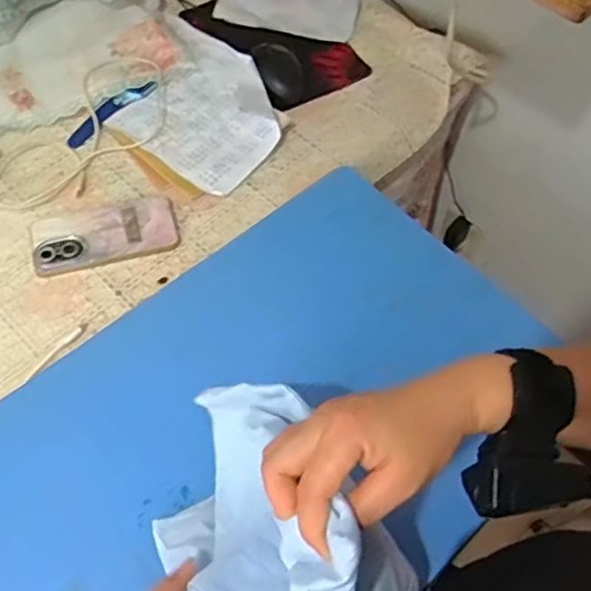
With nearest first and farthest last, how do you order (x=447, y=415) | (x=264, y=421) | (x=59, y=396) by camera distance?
(x=447, y=415)
(x=264, y=421)
(x=59, y=396)

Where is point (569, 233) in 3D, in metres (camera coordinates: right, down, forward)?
(0.448, -0.102, 1.022)

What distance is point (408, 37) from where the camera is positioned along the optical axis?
0.926 metres

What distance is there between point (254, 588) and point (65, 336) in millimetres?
351

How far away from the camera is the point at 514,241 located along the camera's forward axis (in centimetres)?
111.7

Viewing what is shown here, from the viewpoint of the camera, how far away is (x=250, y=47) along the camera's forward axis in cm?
89.7

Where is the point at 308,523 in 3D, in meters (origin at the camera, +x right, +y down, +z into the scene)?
(0.007, 0.118, 0.324)

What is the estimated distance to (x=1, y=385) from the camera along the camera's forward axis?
0.652m

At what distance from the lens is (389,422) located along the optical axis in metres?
0.325

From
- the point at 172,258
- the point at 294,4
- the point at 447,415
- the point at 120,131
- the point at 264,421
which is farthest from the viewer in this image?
the point at 294,4

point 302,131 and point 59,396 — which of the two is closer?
point 59,396

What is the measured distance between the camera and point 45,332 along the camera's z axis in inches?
26.88

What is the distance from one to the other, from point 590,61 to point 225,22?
526mm

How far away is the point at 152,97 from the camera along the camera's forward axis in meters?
0.861

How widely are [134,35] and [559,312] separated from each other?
2.796 feet

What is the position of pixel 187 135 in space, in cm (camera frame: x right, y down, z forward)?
(-14.3, -21.1, 83.1)

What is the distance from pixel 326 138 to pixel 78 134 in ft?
1.080

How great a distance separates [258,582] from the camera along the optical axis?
1.507 ft

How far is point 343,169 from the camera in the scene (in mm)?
771

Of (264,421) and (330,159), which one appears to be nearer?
(264,421)

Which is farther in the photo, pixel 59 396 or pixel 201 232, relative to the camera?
pixel 201 232

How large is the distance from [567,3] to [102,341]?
54.5 centimetres

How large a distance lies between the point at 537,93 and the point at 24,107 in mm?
720
